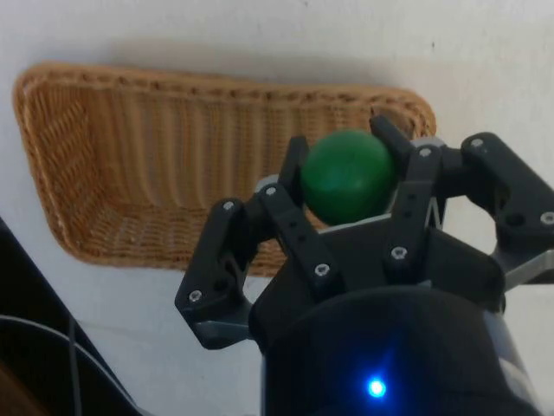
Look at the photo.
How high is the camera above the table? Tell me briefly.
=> It's 36.8 centimetres up.
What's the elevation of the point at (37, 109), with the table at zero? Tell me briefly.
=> Its height is 5.4 centimetres.
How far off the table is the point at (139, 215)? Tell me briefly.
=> Its height is 1.7 centimetres.
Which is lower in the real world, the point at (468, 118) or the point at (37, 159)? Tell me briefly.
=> The point at (468, 118) is lower.
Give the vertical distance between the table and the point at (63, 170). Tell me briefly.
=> Its height is 4.3 centimetres.
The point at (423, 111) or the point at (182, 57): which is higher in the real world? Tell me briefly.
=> It's the point at (423, 111).
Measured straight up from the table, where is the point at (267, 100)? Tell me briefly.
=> It's 5.4 centimetres up.
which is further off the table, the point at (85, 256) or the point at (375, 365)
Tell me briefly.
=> It's the point at (375, 365).
